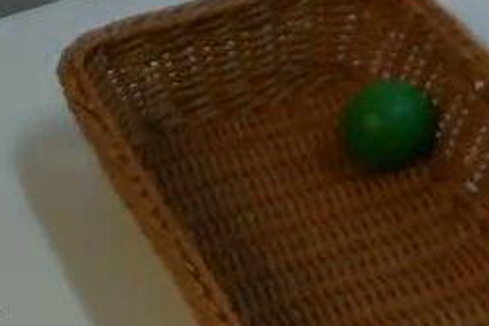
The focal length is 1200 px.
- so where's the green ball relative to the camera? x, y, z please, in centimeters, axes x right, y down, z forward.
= (15.4, -11.3, 60.0)
